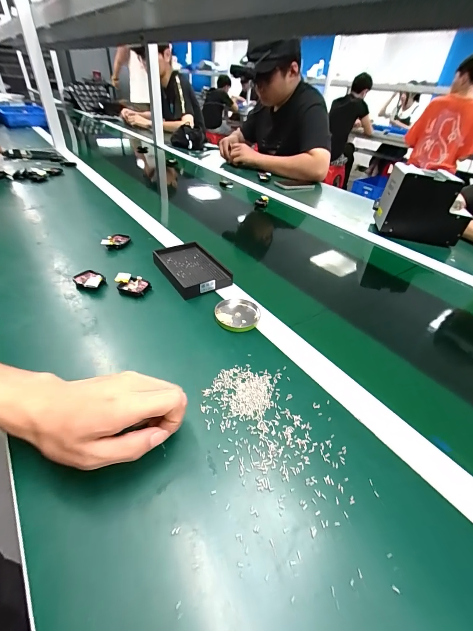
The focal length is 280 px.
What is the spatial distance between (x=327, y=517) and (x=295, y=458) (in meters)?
0.05

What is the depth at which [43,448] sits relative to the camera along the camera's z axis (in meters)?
0.22

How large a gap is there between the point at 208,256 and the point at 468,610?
495 mm

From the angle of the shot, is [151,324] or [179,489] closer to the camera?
[179,489]

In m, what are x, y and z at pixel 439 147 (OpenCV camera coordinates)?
(1.556, -1.283, 2.172)

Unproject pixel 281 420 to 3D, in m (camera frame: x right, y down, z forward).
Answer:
(0.047, 0.110, 0.296)

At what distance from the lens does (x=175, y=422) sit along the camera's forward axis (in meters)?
0.24

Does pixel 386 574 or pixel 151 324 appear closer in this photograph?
pixel 386 574

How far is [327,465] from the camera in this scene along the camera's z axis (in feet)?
0.87

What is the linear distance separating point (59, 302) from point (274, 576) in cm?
41.5

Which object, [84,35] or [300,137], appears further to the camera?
[84,35]

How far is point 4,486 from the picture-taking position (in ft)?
2.70

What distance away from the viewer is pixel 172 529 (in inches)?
8.69

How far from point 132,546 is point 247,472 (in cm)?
10.3

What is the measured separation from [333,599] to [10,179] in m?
1.11

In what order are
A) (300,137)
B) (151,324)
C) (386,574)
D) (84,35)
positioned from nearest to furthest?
(386,574) < (151,324) < (300,137) < (84,35)

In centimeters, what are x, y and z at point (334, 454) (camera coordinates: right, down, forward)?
(9.5, 13.3, 27.3)

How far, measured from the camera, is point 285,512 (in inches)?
9.21

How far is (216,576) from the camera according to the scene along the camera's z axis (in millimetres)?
202

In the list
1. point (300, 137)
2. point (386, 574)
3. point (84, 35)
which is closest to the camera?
point (386, 574)

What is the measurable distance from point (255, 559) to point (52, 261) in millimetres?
538

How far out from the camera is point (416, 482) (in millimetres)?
258

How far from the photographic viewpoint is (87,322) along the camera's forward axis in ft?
1.28
